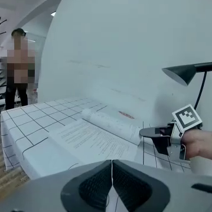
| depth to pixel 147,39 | 54.2 cm |
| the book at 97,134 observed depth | 31.8 cm |
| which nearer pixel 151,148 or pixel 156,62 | pixel 151,148 |
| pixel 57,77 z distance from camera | 96.1 cm |
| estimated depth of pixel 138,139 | 29.7 cm |
